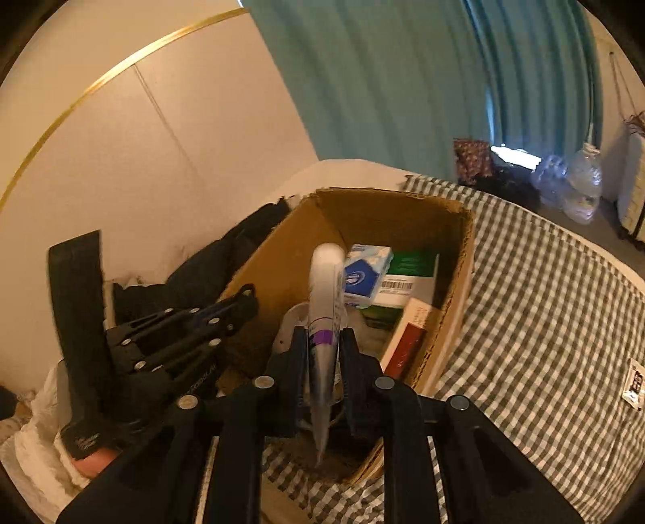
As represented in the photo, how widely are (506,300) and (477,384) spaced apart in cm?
12.3

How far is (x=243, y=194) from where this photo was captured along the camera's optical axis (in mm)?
628

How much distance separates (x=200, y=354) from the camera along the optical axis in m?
0.121

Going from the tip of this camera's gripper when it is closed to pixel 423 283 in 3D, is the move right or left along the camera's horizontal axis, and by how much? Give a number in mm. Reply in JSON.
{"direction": "right", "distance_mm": 108}

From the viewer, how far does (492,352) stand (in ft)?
0.787

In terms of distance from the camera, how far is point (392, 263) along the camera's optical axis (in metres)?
0.286

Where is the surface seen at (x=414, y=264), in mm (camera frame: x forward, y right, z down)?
(273, 106, -7)

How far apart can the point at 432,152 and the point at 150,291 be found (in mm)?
1260

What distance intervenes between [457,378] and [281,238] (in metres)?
0.284

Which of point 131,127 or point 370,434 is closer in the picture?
point 370,434

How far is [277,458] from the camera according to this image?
9.75 inches

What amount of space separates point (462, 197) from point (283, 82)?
21.48 inches

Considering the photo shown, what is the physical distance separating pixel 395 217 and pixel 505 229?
0.209 metres

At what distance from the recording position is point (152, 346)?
146mm

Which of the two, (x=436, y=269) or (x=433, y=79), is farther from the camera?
(x=433, y=79)

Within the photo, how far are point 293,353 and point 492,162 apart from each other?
178.9 cm

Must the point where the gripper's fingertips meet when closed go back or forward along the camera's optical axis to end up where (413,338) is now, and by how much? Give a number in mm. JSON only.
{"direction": "forward", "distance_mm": 44}

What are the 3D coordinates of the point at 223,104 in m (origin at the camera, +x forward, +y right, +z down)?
(0.483, -0.246, -0.412)

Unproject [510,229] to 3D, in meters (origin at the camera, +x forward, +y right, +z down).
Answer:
(0.312, 0.303, -0.065)

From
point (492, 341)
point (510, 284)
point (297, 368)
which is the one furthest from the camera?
point (510, 284)

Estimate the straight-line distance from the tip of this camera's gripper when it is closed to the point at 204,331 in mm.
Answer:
83

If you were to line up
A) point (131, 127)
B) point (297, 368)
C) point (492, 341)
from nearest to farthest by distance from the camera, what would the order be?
point (297, 368) → point (492, 341) → point (131, 127)

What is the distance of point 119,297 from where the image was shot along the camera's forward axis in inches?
17.35

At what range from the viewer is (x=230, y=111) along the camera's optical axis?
1.649 feet

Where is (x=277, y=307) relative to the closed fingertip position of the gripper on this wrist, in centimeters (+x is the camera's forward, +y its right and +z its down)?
(20.8, -6.2, 1.5)

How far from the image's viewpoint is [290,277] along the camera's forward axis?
1.132 ft

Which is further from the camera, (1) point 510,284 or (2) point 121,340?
(1) point 510,284
